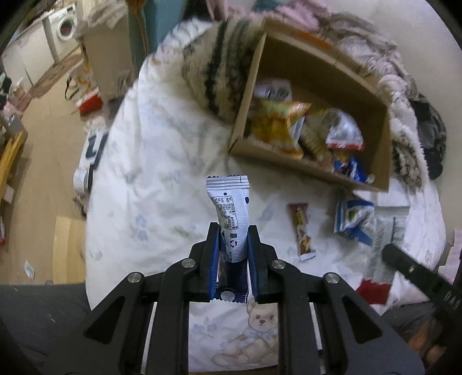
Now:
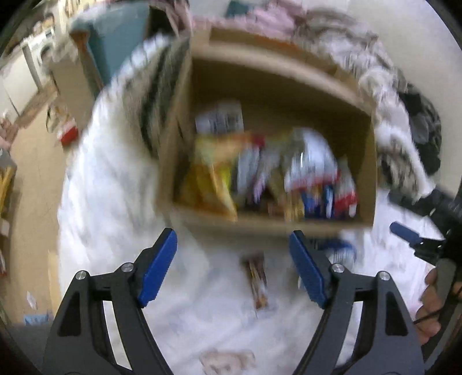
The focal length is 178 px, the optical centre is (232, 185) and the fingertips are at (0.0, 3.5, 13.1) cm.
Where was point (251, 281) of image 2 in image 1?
[296, 227]
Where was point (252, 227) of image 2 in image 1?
[309, 167]
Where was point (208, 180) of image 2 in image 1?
[279, 125]
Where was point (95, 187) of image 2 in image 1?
[148, 128]
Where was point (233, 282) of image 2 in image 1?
[281, 226]
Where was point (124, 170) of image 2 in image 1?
[179, 117]
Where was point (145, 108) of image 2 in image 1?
[210, 65]
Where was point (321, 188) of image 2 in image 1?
[348, 156]
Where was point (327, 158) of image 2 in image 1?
[356, 132]
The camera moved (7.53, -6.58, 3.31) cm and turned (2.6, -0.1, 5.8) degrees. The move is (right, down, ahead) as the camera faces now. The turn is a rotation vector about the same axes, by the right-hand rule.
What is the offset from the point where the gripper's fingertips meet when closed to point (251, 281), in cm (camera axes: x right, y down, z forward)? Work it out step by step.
Same point in image 1: (296, 227)
Lens distortion: too large to triangulate
Depth ≈ 20.7 cm
Right of the camera ≈ 2.5 cm
Down from the camera ≈ 12.6 cm
Offset = (right, down, depth) - fingertips = (2.5, 12.6, 20.7) - (0.0, 3.5, 13.1) = (2.5, 9.1, 7.6) cm
If I closed now, would that point be between the fingertips? no
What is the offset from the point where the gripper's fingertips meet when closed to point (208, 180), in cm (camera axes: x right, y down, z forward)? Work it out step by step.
Same point in image 1: (279, 125)
Lens distortion: small
With the camera's turn undone = (279, 125) rotated by (-2.6, 0.1, -5.8) degrees = (273, 129)
Parallax in x = 273 - 208 = 65 px
Pixels from centre = 273 - 232 = 41 px
Depth = (focal length × move right - pixels from centre × move ahead) / parallax = (178 × 7.53 - 41 × 3.31) / 65 = (1340.34 - 135.71) / 65 = 1204.63 / 65 = 18.5 cm
Right of the camera = (x - centre x) × depth / focal length = (208 - 232) × 18.5 / 178 = -2.5 cm
Down from the camera = (y - centre y) × depth / focal length = (180 - 185) × 18.5 / 178 = -0.5 cm
Offset = (right, down, depth) - fingertips = (-2.5, -0.5, 18.5) - (0.0, 3.5, 13.1) = (-2.5, -4.0, 5.4) cm
If I closed now, would that point be between the fingertips? no
